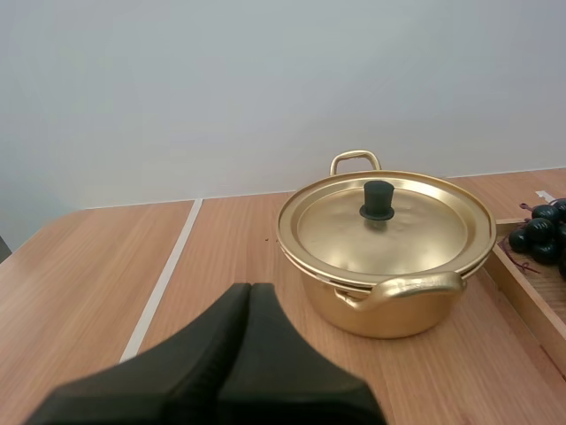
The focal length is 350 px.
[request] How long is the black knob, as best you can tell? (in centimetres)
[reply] about 3.1 centimetres
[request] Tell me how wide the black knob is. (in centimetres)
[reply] about 2.0 centimetres
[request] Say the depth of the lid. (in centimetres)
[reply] about 26.2 centimetres
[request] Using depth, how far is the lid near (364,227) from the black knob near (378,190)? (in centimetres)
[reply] about 3.1 centimetres
